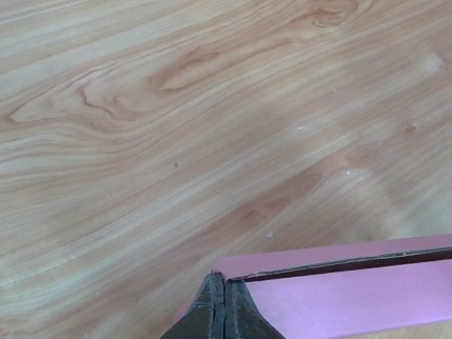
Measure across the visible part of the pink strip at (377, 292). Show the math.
Actual span ≈ 2.2 cm
Edge pixels: (375, 268), (382, 330)
Span in the image = sqrt((382 - 375)^2 + (330 - 268)^2) = 62 px
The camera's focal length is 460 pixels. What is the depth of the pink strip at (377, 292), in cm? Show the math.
Distance = focal length * actual span / span in the image = 460 * 2.2 / 62 = 16.3 cm
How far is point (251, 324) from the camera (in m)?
0.102
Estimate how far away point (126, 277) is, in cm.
22.7
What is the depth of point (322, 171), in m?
0.277
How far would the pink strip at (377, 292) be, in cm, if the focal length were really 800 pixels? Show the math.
Distance = focal length * actual span / span in the image = 800 * 2.2 / 62 = 28.4 cm
